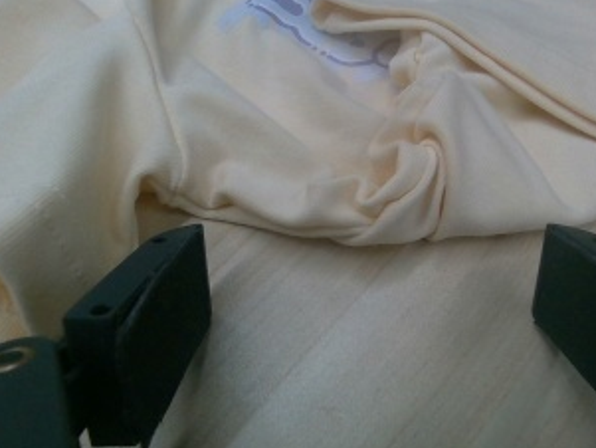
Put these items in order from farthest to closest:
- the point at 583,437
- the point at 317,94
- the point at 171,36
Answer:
the point at 171,36
the point at 317,94
the point at 583,437

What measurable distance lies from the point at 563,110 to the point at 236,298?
0.107 metres

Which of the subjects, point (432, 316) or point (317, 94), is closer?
point (432, 316)

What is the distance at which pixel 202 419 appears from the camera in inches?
3.57

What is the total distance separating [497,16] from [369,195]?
9.2 cm

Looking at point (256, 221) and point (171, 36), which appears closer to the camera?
point (256, 221)

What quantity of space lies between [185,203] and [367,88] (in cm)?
7.4

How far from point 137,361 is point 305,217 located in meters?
0.052

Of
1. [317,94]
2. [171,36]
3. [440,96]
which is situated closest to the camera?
[440,96]

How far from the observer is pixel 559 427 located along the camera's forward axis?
8.4 cm

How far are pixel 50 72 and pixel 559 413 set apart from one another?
15.1cm

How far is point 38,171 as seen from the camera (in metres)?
0.095

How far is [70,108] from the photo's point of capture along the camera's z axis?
109 mm

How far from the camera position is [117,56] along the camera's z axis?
12.7cm

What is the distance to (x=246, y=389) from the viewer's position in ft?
0.307

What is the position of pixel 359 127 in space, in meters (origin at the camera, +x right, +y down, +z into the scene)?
(0.018, -0.028, 0.123)

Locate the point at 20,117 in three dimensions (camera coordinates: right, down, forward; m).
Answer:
(-0.068, -0.026, 0.109)

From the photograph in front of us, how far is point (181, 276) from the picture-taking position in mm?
80

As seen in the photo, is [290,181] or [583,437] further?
[290,181]

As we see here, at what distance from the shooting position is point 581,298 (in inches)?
2.80

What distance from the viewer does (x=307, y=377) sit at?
0.309 ft

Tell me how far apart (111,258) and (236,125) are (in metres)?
0.047

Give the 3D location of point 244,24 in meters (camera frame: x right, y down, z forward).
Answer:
(-0.020, -0.076, 0.165)
